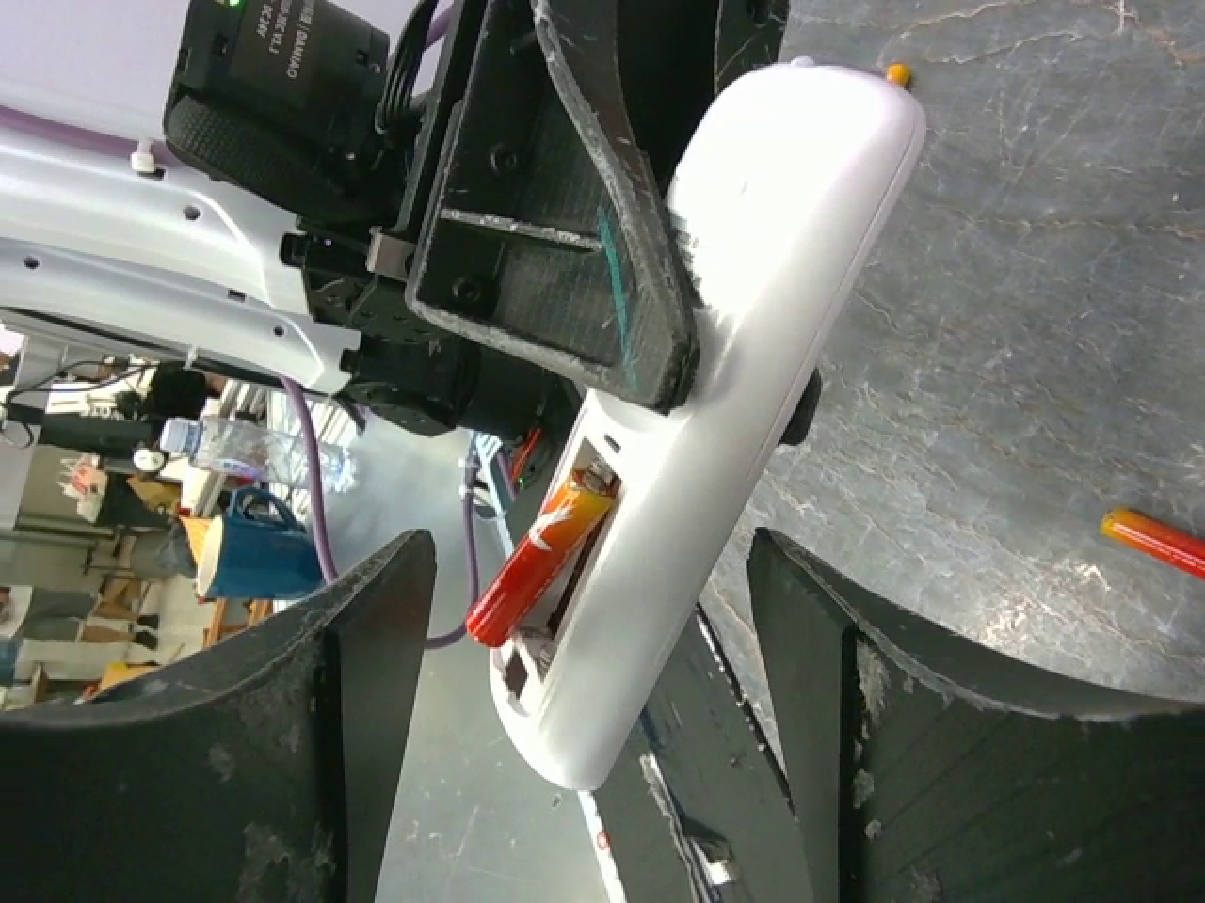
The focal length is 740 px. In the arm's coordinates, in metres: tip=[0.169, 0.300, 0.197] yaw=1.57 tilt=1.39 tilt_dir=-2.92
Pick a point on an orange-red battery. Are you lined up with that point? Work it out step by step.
Orange-red battery: at (546, 546)
Spot straight below the gripper: (588, 542)
Error right in the image: about -0.002 m
Error up in the image: about -0.001 m
Image right, in the arm's axes = (cos(yaw), sin(yaw)) = (cos(1.57), sin(1.57)) = (0.001, 1.000)
Image up, in the arm's axes = (-sin(yaw), cos(yaw)) = (-1.000, 0.001)
Move = error right * image right + error up * image up = -0.002 * (0.001, 1.000) + (-0.001) * (-1.000, 0.001) = (0.001, -0.002) m
Goal = tip + move = (0.169, 0.300) + (0.001, -0.002) = (0.170, 0.298) m
Distance to move = sqrt(0.001^2 + (-0.002)^2) = 0.002 m
Lined up (within 0.02 m)? 0.002 < 0.02, so yes
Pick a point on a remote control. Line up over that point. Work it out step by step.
Remote control: at (772, 283)
Spot straight below the gripper: (588, 542)
Error right in the image: about 0.059 m
Error up in the image: about 0.026 m
Image right, in the arm's axes = (cos(yaw), sin(yaw)) = (cos(1.57), sin(1.57)) = (0.001, 1.000)
Image up, in the arm's axes = (-sin(yaw), cos(yaw)) = (-1.000, 0.001)
Move = error right * image right + error up * image up = 0.059 * (0.001, 1.000) + 0.026 * (-1.000, 0.001) = (-0.026, 0.059) m
Goal = tip + move = (0.169, 0.300) + (-0.026, 0.059) = (0.143, 0.359) m
Distance to move = sqrt((-0.026)^2 + 0.059^2) = 0.064 m
Lined up to begin with (within 0.02 m)? 0.064 >= 0.02, so no
